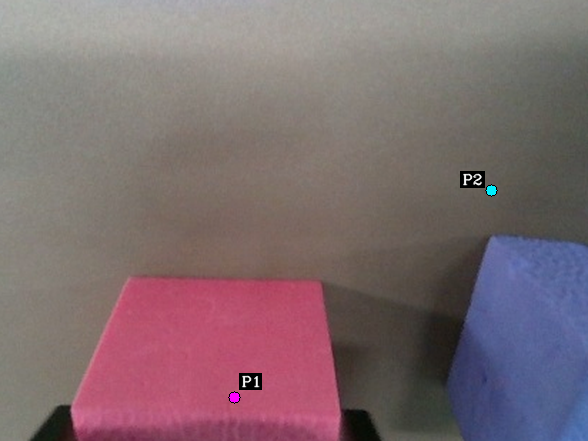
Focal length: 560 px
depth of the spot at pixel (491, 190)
around 15.6cm
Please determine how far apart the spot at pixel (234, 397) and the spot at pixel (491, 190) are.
around 8.9cm
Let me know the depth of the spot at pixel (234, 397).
around 12.2cm
